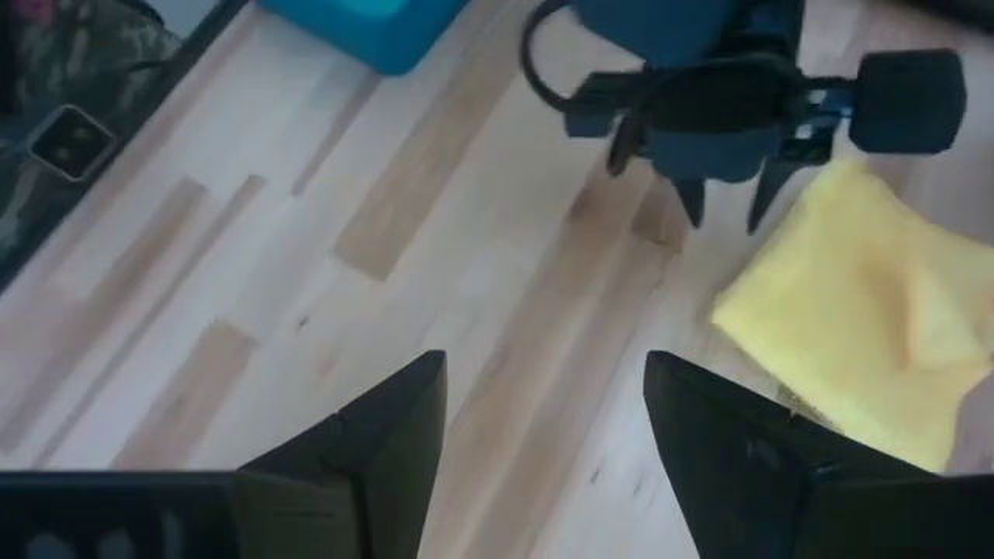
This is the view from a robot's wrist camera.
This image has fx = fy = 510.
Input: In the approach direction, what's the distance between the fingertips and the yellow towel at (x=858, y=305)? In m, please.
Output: 0.216
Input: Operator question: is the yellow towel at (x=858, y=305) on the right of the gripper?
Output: yes
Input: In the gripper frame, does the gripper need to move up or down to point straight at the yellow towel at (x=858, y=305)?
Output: down
